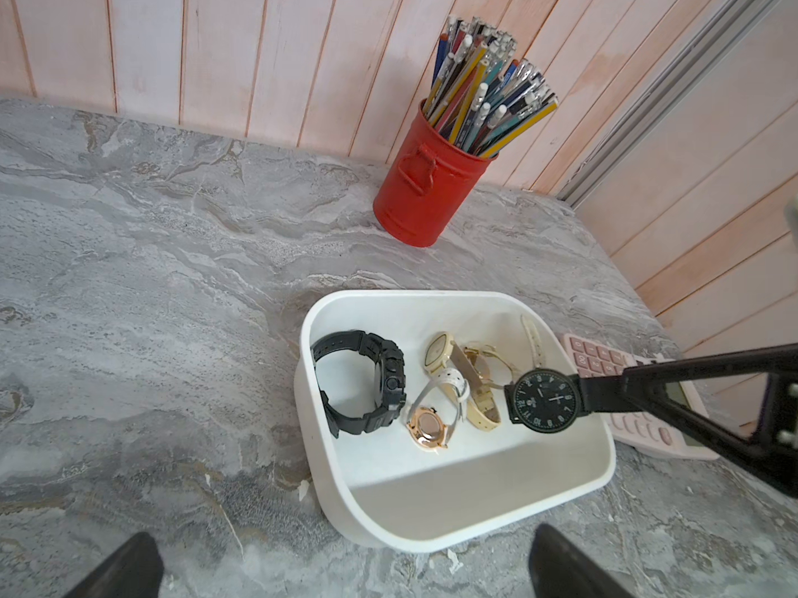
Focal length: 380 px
Along the tool axis, the white strap sits beyond the tool tip by 17.6 cm.
The distance separating the black round-dial watch at (542,402) from the fingertips is 19.3 cm.
Relative to my fingers, the storage box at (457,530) is on my right.
To center on the white strap, the arm must translate right.
The distance from the fingertips to the chunky black watch at (391,381) is 17.0 cm.
